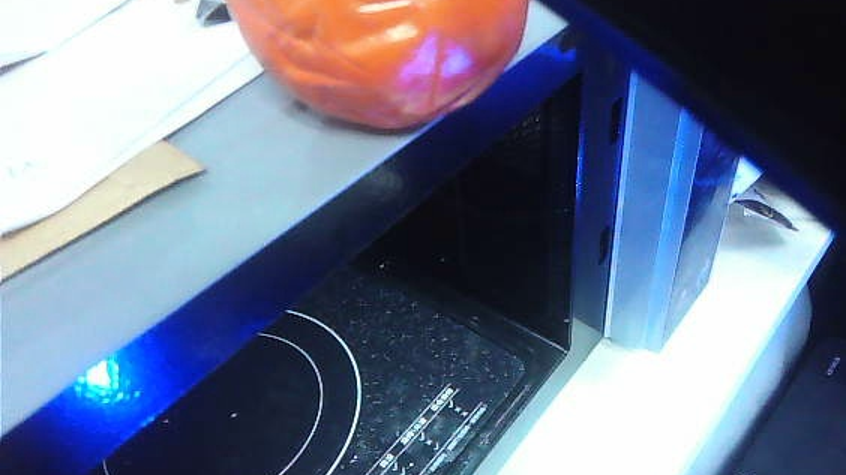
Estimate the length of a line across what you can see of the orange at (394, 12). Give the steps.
True size: about 7.4 cm
Opposite edges: (230, 12), (527, 12)
Size in pixels = 527 - 230 = 297 px
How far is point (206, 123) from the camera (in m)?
0.199
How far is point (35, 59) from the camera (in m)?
0.227
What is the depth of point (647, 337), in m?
0.433
